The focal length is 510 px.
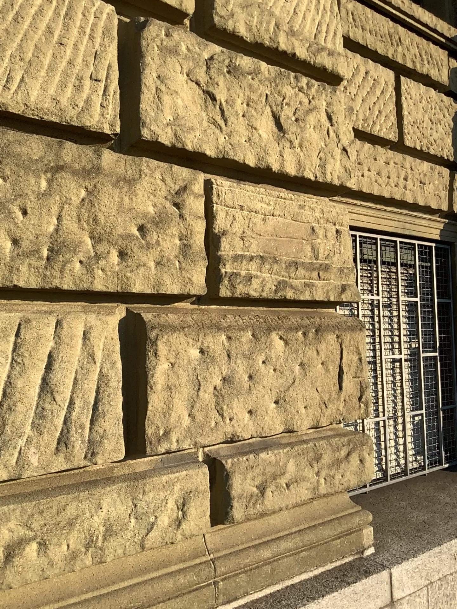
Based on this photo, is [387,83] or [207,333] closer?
[207,333]

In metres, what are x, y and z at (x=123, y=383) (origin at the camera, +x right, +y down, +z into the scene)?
(-0.34, 0.28, 1.64)

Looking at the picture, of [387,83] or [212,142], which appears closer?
[212,142]

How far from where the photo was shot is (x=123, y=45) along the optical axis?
1.69m

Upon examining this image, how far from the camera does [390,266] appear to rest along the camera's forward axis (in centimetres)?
319

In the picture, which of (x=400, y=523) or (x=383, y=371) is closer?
(x=400, y=523)

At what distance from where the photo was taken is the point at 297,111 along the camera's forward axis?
2.10 metres

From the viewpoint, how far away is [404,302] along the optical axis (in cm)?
329

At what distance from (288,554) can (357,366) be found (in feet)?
2.60

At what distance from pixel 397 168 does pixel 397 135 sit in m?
0.22

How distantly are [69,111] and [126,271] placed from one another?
514 mm

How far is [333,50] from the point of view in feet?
7.91

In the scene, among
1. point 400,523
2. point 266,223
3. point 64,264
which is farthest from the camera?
point 400,523

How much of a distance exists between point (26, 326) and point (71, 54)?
0.85 m

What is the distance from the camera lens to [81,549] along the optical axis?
1403 mm

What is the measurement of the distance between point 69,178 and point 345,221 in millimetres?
1324

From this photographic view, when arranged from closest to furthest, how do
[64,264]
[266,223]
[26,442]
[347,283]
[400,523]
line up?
[26,442] → [64,264] → [266,223] → [347,283] → [400,523]

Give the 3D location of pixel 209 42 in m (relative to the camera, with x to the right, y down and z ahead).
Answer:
(-0.07, -0.95, 1.89)

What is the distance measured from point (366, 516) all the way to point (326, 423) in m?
0.50

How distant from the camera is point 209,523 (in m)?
1.69

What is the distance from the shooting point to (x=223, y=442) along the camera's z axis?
1.83 metres

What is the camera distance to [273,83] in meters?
2.03

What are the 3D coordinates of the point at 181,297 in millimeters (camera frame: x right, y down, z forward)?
(-160, -2, 1735)
